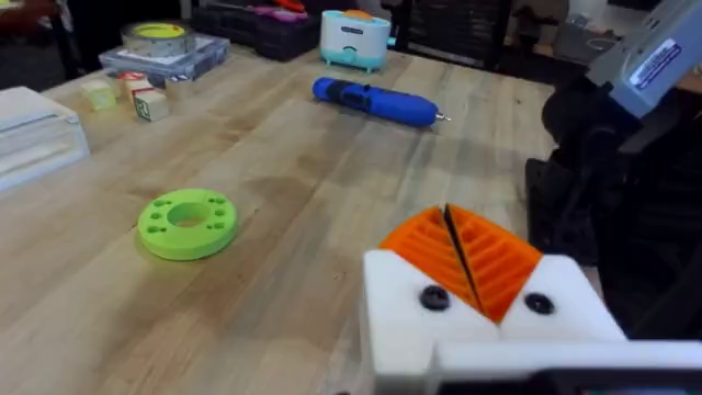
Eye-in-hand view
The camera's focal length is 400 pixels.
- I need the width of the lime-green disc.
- The lime-green disc: about 3.4 in.
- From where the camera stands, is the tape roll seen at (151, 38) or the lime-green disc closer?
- Going with the lime-green disc.
